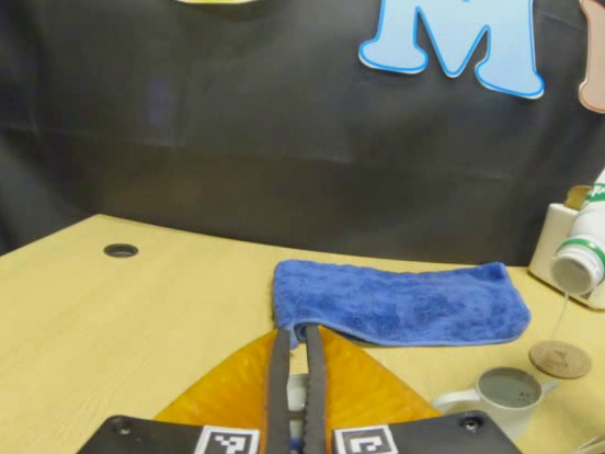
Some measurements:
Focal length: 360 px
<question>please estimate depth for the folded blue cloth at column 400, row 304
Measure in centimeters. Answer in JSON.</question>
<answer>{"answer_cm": 41.9}</answer>
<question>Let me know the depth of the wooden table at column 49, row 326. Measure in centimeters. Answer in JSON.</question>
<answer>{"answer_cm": 28.1}</answer>
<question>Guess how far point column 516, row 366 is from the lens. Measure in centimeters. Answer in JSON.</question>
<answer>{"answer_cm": 31.4}</answer>
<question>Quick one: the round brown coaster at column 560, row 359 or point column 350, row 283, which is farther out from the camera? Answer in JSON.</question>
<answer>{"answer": "point column 350, row 283"}</answer>
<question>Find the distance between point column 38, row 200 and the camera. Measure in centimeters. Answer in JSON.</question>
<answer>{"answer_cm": 61.6}</answer>
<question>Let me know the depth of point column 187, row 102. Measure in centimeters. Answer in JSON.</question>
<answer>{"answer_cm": 56.3}</answer>
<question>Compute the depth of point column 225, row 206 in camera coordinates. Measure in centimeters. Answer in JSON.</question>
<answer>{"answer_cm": 64.5}</answer>
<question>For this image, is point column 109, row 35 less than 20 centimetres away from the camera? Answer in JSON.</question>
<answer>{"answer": false}</answer>
